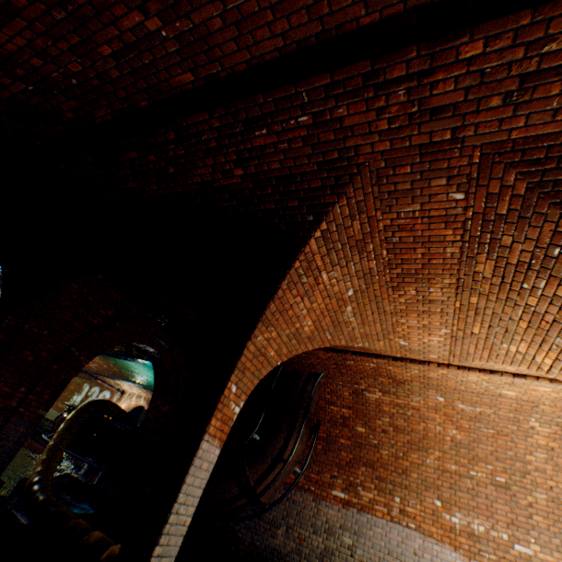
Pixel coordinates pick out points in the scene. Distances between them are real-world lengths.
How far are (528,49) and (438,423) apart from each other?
6.68 m

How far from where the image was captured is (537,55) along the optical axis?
6.24 ft

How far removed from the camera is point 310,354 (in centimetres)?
671

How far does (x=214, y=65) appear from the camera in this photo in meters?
2.60

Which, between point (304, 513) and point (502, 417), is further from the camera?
point (304, 513)

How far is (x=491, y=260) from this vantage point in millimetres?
3265

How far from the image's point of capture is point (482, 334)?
14.0 ft

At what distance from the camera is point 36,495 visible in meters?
5.34

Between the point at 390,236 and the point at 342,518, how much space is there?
6546 mm

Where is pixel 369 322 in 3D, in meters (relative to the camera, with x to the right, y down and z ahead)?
(1.49, 0.70, 4.95)

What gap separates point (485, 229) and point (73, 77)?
176 inches

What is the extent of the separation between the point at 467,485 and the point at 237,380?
5.66 m

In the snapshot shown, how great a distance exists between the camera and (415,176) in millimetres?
2879

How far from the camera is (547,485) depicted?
558 cm

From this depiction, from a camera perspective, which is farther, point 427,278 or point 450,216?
point 427,278

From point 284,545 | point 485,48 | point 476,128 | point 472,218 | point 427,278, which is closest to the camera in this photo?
point 485,48

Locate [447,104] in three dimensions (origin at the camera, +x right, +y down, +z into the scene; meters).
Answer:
(1.27, -1.34, 2.25)

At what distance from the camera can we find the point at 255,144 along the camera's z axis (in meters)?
3.02

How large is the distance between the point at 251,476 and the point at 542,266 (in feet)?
21.3

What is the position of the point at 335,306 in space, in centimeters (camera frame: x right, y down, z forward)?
(85, 39, 454)

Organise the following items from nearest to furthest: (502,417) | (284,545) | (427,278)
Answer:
(427,278) → (502,417) → (284,545)

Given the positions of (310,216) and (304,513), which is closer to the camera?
(310,216)

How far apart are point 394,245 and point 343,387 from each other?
476 centimetres
